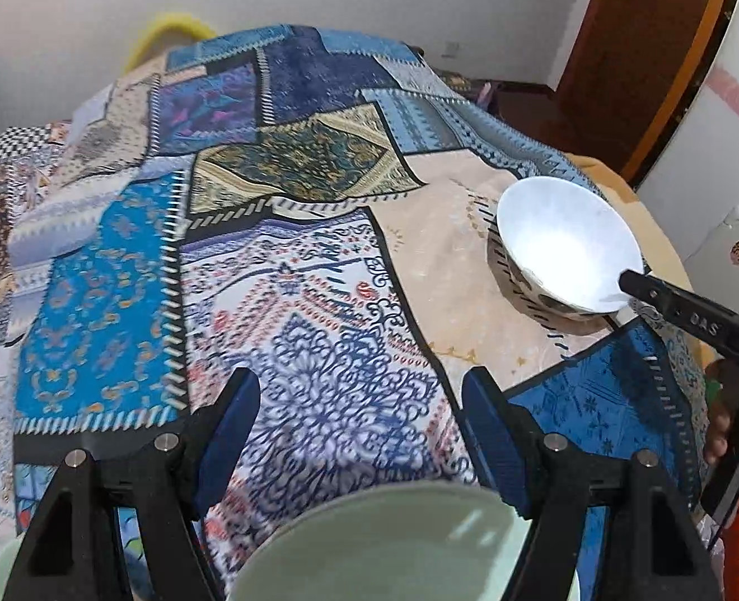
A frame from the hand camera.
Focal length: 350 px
[request] At which pixel can you see a pale green bowl, and how far away, in centimetres? If something is missing from the image, reply "null".
[reply] (x=390, y=567), 15 centimetres
[request] What's the depth to the patchwork cover at (x=306, y=315)? Round it. Reply in plain English. If something is missing from the image, reply "null".
[reply] The patchwork cover at (x=306, y=315) has a depth from the camera of 23 centimetres.
